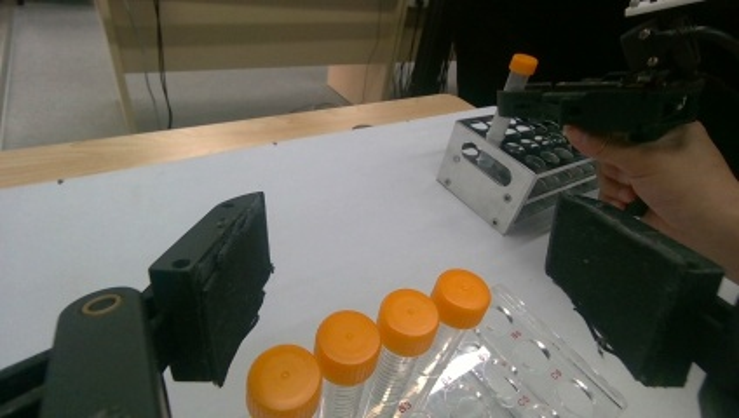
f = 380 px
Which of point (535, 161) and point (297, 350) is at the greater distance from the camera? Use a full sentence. Ranking point (535, 161) and point (297, 350) by depth, the farther comes out as point (535, 161).
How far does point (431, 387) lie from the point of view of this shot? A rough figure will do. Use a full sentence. From the viewpoint of this photo, point (431, 387) is 162 millimetres away.
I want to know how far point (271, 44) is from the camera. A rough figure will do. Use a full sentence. From the lens, point (271, 44) is about 1509 millimetres away.
